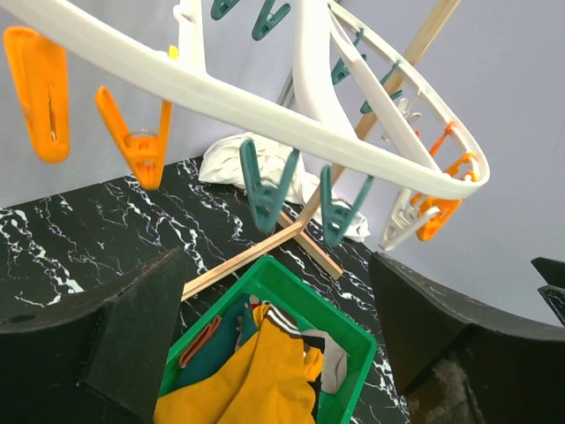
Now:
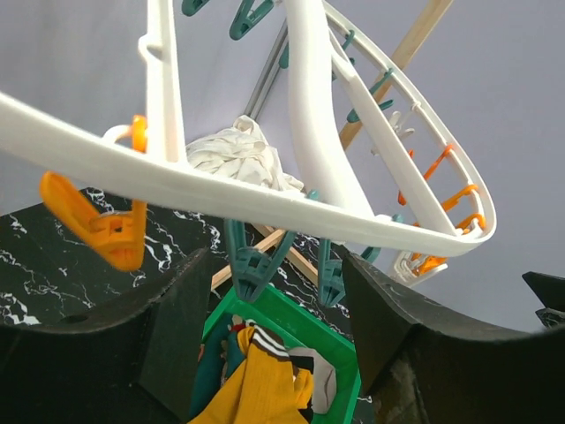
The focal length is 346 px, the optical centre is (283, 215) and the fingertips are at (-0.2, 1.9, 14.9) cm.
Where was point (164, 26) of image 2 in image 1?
[193, 4]
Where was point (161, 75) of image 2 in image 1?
[190, 29]
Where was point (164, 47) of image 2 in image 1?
[193, 15]
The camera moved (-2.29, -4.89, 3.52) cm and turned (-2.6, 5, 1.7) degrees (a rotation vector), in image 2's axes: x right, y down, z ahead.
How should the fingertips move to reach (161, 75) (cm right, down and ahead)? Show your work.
Match in image 1: (190, 29)
Lens distortion: small
Without the rotation = (190, 29) rotated by (2.6, -5, -1.7) degrees = (148, 6)
Shift in y = 6 - 75 = -69 px
Pixels from centre = 6 - 215 = -209 px
Depth = (focal length × move down - pixels from centre × move ahead) / shift = (346 × (-4.89) - (-209) × 3.52) / (-69) = (-1691.94 - (-735.68)) / (-69) = -956.26 / (-69) = 13.9 cm
Right of the camera = (x - centre x) × depth / focal length = (161 - 283) × 13.9 / 346 = -4.9 cm
Down from the camera = (y - centre y) × depth / focal length = (75 - 215) × 13.9 / 346 = -5.6 cm
Offset = (right, down, depth) - fingertips = (-4.9, -5.6, 13.9) - (-0.2, 1.9, 14.9) = (-4.7, -7.5, -1.0) cm
Is that point where the fingertips would close? no
